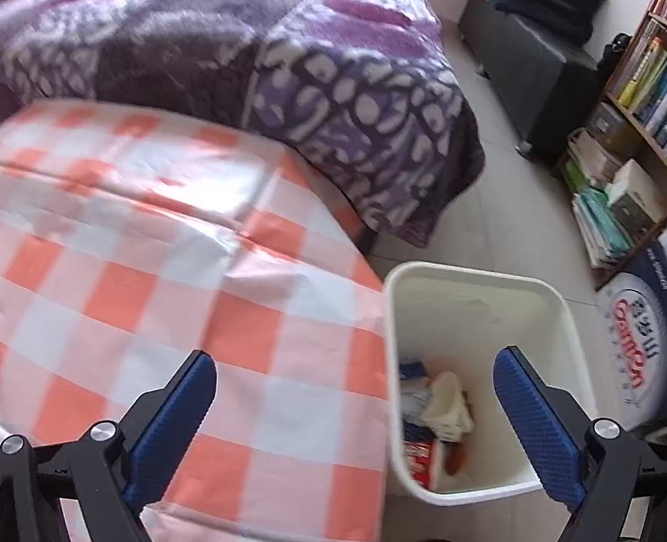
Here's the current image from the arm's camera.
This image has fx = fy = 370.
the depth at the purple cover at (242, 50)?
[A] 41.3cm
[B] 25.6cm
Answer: A
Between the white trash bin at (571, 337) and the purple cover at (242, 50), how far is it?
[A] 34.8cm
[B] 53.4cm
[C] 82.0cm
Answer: B
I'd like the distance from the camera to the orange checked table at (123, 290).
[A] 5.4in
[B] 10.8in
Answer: B
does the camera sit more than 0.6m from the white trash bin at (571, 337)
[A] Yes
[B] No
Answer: B
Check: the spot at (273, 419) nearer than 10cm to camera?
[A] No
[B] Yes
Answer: A
